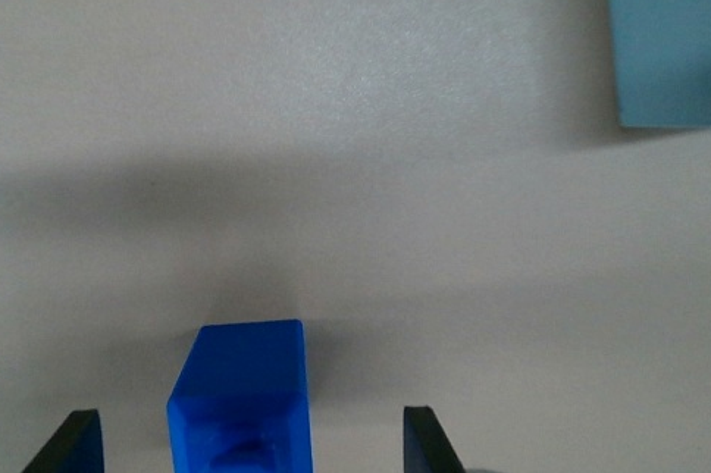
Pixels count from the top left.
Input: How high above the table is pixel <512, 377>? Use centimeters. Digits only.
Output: 0.0
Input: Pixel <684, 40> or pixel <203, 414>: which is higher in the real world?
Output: pixel <203, 414>
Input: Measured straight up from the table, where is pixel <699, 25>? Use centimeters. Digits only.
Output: 5.3
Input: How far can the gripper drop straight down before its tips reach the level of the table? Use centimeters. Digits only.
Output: 9.2
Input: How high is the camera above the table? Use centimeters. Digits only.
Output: 23.7
